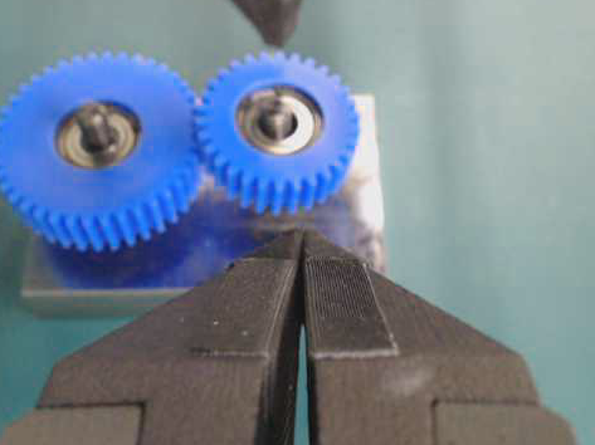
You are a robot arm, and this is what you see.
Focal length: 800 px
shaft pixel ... (x=274, y=121)
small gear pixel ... (x=278, y=147)
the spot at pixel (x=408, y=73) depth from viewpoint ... 404 millimeters.
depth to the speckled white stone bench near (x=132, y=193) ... Speckled white stone bench not visible.
